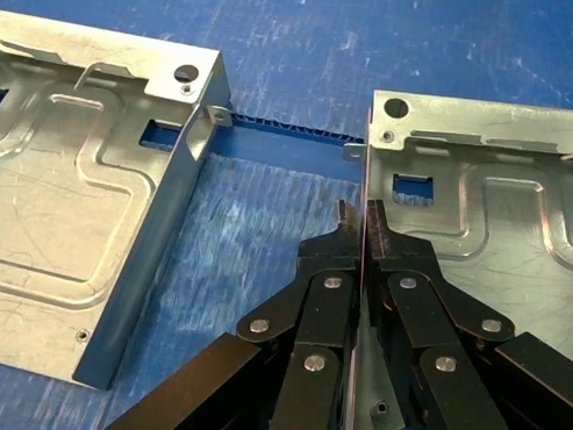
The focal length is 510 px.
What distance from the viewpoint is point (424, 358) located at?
87mm

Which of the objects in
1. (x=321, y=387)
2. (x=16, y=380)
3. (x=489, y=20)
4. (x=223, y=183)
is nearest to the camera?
(x=321, y=387)

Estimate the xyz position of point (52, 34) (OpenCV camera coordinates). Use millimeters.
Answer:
(-80, -63, 181)

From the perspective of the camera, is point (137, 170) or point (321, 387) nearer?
point (321, 387)

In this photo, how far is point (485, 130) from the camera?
158 millimetres

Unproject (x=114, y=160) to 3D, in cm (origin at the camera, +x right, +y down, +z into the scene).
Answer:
(-6.1, -1.9, 18.7)

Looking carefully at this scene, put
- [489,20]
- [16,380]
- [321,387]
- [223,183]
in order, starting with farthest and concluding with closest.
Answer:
[489,20]
[223,183]
[16,380]
[321,387]

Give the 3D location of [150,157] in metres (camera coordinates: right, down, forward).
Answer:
(-0.048, -0.021, 0.187)

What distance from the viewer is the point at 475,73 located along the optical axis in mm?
205

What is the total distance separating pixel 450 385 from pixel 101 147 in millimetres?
152

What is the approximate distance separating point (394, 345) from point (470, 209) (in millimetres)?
78

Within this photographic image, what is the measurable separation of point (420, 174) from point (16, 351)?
13.8 centimetres

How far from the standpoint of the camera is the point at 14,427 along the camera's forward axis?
0.484 ft

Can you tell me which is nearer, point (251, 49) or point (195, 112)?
point (195, 112)

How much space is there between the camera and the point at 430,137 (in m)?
0.16

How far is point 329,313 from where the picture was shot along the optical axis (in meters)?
0.10

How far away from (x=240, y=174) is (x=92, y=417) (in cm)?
8.9

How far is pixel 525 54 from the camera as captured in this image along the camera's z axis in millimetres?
211

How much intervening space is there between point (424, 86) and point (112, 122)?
0.402 feet

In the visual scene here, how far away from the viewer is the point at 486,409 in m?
0.07

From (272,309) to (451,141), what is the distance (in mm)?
90

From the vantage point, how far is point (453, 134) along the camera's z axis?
0.16m

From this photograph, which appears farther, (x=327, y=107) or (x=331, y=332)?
(x=327, y=107)
